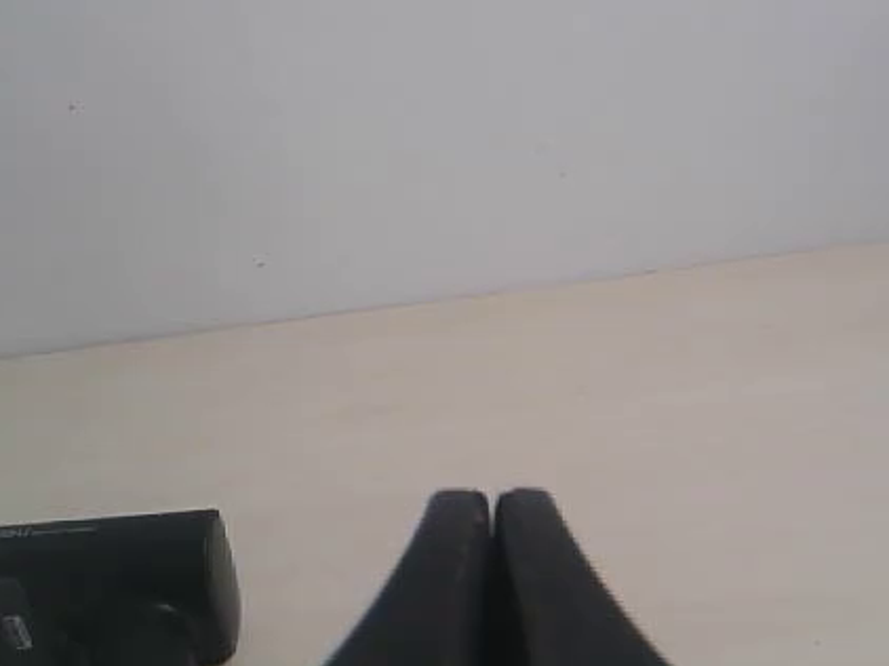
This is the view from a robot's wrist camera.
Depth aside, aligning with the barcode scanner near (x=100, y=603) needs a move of 5.6 in left and 7.0 in down.
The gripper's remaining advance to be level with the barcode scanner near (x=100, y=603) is 8.8 in.
